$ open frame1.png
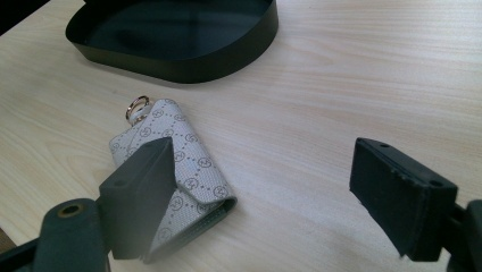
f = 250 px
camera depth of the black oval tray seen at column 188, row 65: 0.220 metres
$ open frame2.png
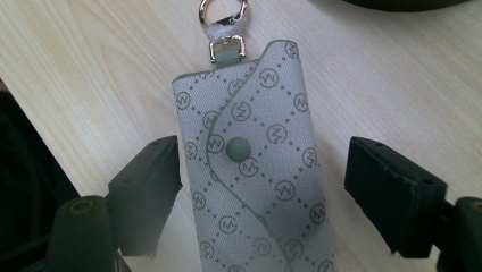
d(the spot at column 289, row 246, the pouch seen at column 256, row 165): 0.037 metres
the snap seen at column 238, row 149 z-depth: 0.106 metres
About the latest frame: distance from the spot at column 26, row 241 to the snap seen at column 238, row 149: 0.207 metres
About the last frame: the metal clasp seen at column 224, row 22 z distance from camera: 0.126 metres
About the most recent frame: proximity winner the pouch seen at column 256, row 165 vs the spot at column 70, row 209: the spot at column 70, row 209
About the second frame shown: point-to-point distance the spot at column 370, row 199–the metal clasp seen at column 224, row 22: 0.104 metres
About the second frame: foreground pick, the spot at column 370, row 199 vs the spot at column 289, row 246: the spot at column 370, row 199
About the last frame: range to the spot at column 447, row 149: 0.117 metres
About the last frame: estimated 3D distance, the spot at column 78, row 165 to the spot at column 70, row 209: 0.106 metres
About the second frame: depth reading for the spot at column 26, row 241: 0.195 metres
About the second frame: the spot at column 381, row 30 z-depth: 0.122 metres
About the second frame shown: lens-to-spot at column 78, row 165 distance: 0.152 metres
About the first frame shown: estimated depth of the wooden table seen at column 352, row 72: 0.198 metres
